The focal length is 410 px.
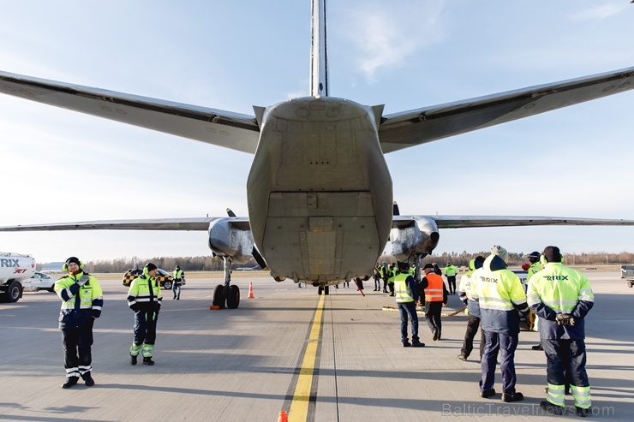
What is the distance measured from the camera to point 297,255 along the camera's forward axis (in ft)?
28.0

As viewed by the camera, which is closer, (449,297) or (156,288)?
(156,288)

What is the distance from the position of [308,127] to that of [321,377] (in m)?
3.27

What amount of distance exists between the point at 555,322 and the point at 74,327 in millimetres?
5730

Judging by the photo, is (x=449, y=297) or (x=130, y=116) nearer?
(x=130, y=116)

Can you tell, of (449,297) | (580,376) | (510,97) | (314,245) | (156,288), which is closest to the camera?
(580,376)

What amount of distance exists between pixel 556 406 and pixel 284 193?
4613 mm

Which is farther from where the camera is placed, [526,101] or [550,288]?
[526,101]

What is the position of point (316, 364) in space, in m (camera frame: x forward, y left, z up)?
(6.12, 0.01, -2.29)

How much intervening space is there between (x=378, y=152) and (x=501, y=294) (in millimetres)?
2366

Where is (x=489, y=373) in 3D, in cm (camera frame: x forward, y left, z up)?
(458, -193, -182)

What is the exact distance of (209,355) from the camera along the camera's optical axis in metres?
6.76

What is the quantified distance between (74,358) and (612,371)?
7174 millimetres

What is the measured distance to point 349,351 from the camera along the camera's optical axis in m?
7.00

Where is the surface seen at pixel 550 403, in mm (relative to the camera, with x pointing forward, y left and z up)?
(4133, -2352, -1942)

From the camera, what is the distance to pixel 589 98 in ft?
17.2

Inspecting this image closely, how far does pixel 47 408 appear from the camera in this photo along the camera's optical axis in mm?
4301

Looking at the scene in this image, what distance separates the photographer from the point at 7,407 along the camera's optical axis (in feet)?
14.3

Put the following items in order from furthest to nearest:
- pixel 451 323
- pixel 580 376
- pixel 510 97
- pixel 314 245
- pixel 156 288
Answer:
pixel 451 323 > pixel 314 245 > pixel 156 288 > pixel 510 97 > pixel 580 376

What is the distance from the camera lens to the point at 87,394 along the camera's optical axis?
482cm

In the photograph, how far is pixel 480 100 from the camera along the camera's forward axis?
5.13m

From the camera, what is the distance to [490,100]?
5.12 m

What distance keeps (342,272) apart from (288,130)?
4.65 metres
